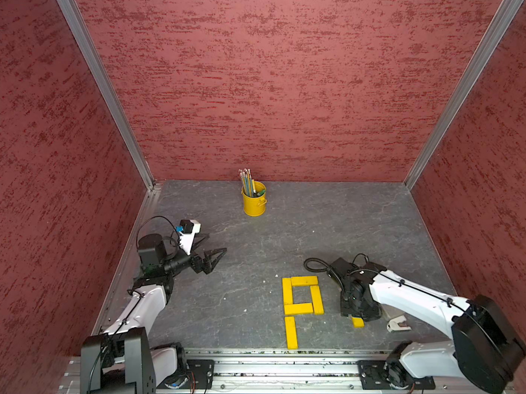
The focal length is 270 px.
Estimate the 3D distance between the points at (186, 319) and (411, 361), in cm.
63.1
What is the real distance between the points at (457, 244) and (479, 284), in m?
0.153
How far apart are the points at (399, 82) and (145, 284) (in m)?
0.986
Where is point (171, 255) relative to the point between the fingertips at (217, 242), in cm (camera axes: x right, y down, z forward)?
-10.8, 2.4, -9.1
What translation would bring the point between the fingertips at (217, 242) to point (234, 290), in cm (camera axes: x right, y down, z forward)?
4.2, 17.4, 8.7
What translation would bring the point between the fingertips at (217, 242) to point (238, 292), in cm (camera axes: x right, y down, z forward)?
5.7, 17.9, 8.7
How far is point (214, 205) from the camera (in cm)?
114.9
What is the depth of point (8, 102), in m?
0.587
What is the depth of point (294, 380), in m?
0.747
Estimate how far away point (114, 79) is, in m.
0.909
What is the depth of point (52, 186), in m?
0.706
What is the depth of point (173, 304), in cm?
88.5
